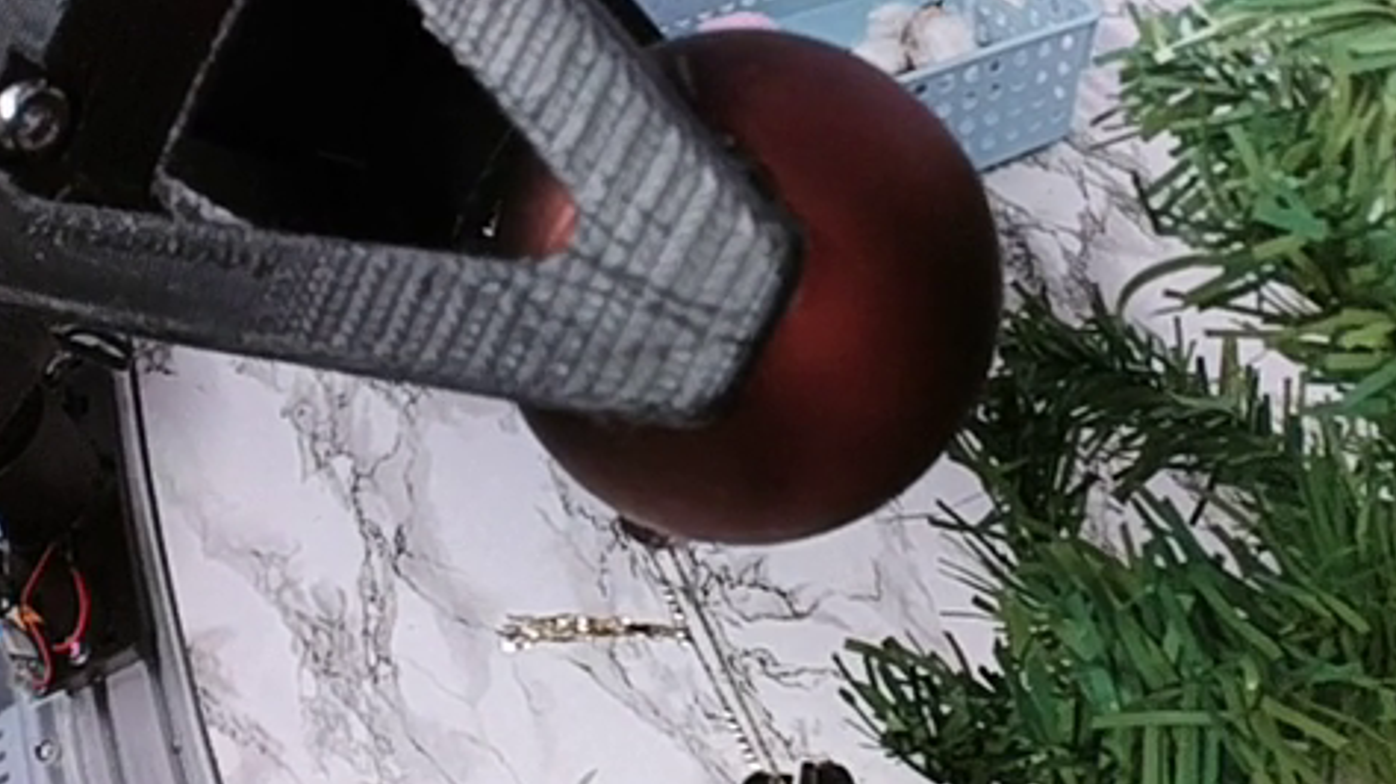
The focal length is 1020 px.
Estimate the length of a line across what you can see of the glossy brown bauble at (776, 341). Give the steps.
Actual size ≈ 4.3 cm
Opposite edges: (703, 541), (875, 71)
Apparent size = √((875 - 703)² + (541 - 71)²) = 500 px
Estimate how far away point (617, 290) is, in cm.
6.9
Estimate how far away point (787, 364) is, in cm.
7.5
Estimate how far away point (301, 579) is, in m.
0.377
